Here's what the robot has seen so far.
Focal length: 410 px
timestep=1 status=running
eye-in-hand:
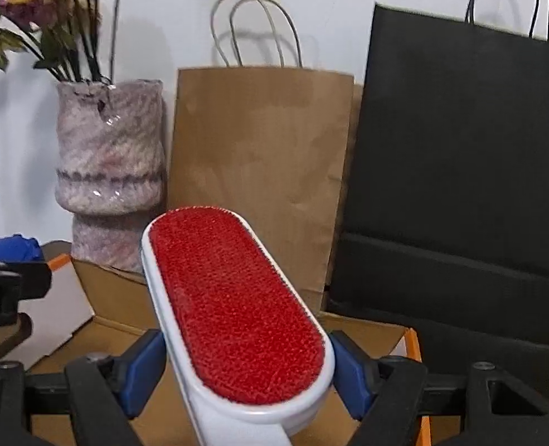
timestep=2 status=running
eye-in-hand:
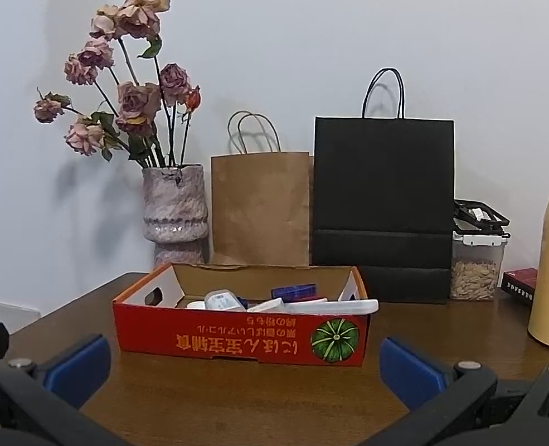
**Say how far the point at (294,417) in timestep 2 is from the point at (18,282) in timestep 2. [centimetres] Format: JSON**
{"answer_cm": 102.5}

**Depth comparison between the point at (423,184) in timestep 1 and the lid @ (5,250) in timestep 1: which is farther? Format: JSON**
{"answer": "point at (423,184) in timestep 1"}

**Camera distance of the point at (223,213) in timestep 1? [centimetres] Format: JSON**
{"answer_cm": 18.6}

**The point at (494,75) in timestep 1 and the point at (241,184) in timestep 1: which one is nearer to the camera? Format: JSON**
{"answer": "point at (494,75) in timestep 1"}

